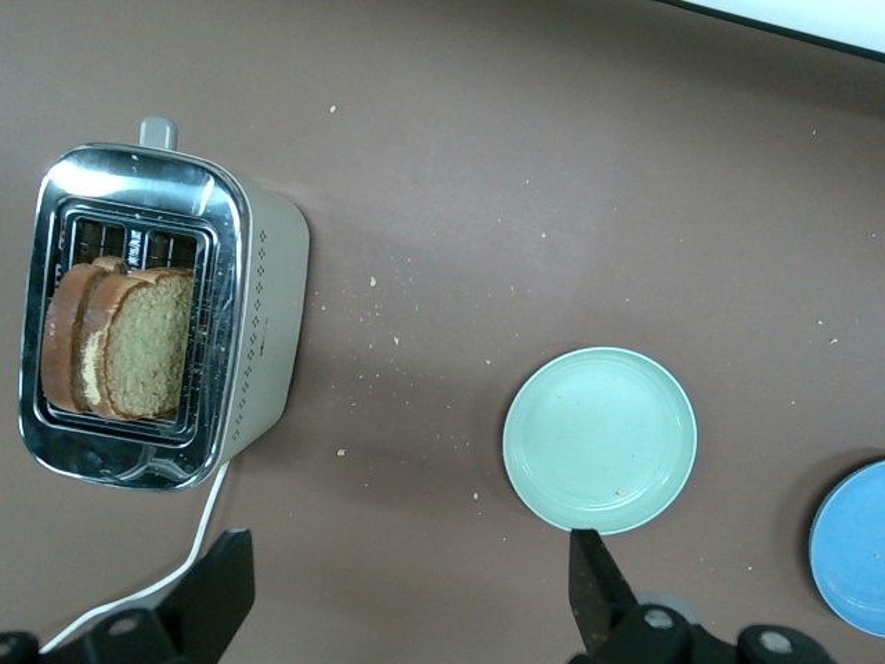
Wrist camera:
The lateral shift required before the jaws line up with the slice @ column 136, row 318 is 19.6 cm to the left.
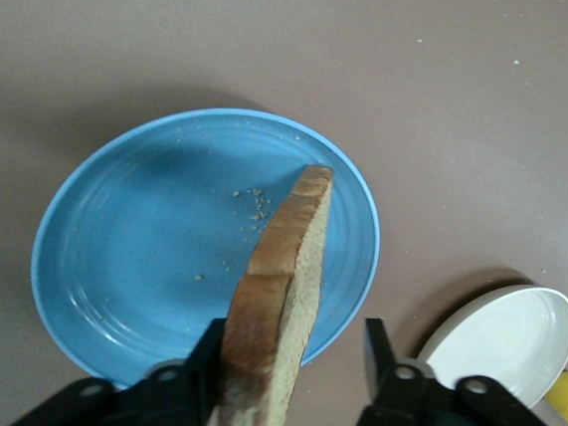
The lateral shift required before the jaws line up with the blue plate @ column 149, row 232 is 9.3 cm to the left.
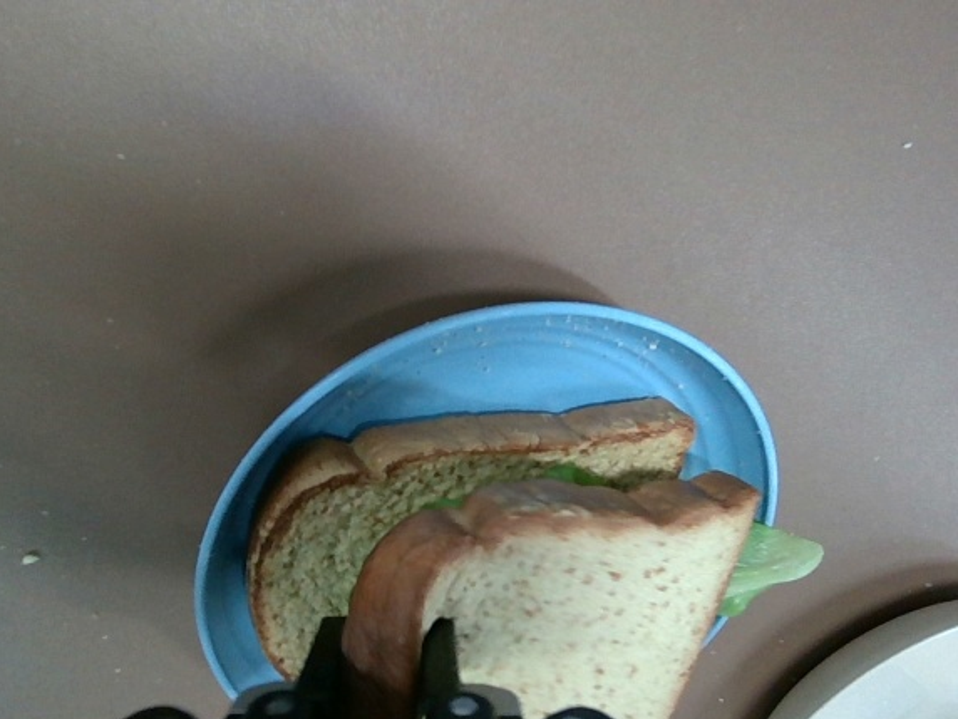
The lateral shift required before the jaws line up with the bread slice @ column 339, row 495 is 1.5 cm to the left.
